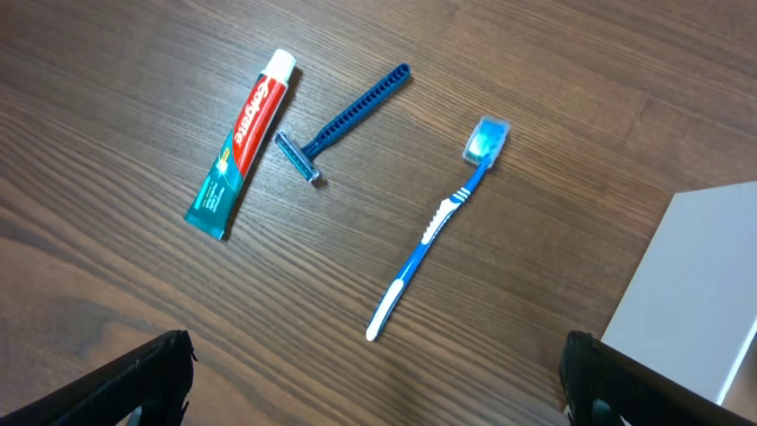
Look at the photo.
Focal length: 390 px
Input: If a marble started at the toothpaste and rolled straight toward the right edge of the photo, would it cross the photo's centre line?
Output: yes
Input: If the toothpaste were moved across to the opposite side of the gripper, which way would it go in the image, left or right?
Output: right
